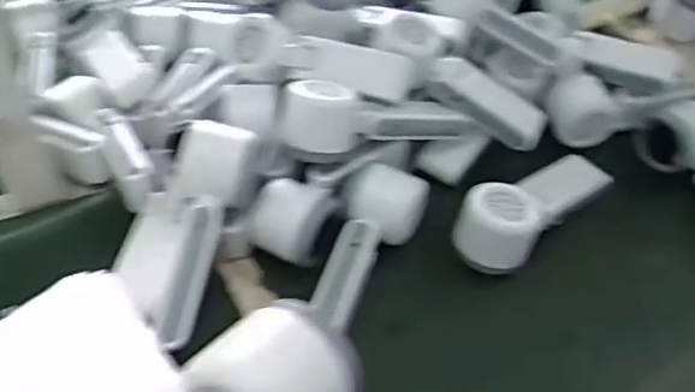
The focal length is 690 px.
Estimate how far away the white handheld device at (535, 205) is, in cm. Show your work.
Edges: (465, 262), (581, 155)
Physical span ≈ 13.3 cm
Apparent span = √((581 − 465)² + (262 − 155)²) = 158 px
Distance = focal length × physical span / apparent span = 690 × 13.3 / 158 = 58.1 cm
